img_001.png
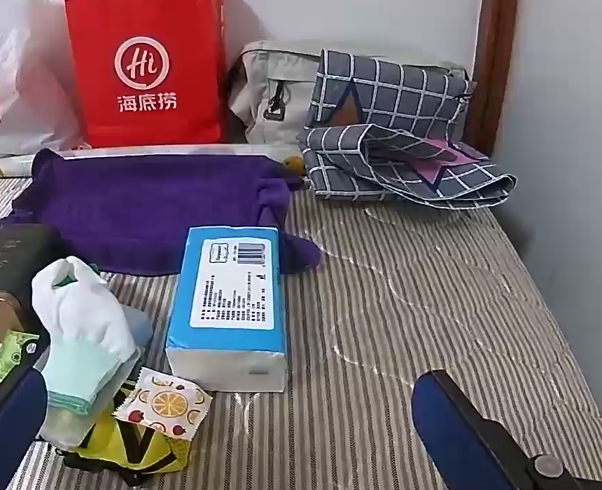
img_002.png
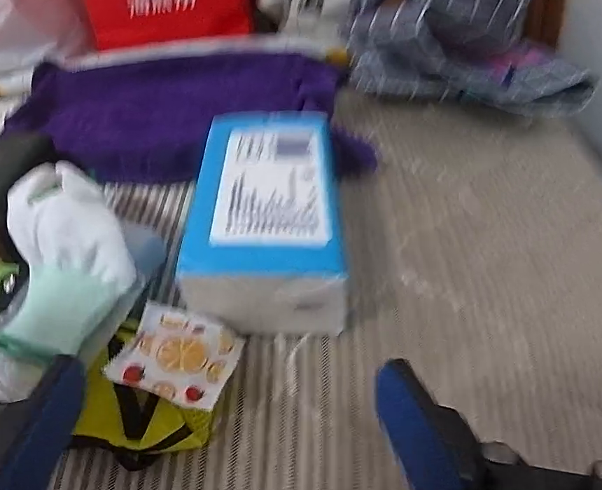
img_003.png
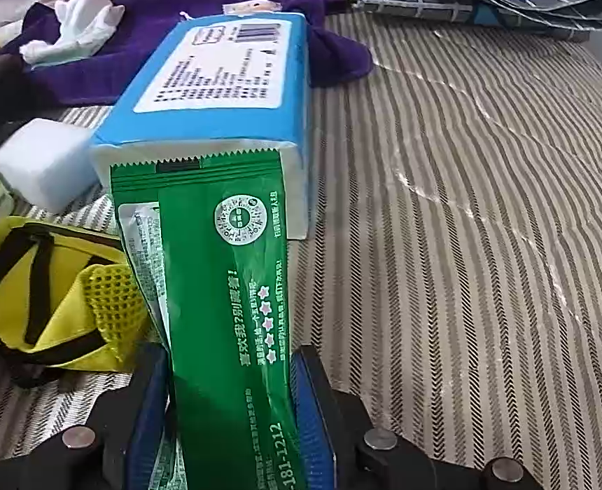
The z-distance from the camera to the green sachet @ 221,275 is 4.1 inches.
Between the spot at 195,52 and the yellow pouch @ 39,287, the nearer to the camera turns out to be the yellow pouch @ 39,287.
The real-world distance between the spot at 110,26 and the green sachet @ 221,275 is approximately 16.0 inches.
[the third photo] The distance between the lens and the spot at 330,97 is 11.4 inches.
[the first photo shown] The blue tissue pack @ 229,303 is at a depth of 13.3 inches.
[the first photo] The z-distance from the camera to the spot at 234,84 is 26.6 inches.
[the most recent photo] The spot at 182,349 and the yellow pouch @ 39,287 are 4.1 inches apart.
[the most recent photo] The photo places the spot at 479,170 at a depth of 9.2 inches.
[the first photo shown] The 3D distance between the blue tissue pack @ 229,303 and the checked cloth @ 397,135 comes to 11.5 inches.
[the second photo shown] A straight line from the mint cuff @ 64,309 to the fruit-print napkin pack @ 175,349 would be 2.7 inches long.
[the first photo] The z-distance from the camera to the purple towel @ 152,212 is 20.8 inches.
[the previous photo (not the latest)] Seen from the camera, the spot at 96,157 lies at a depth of 13.3 inches.
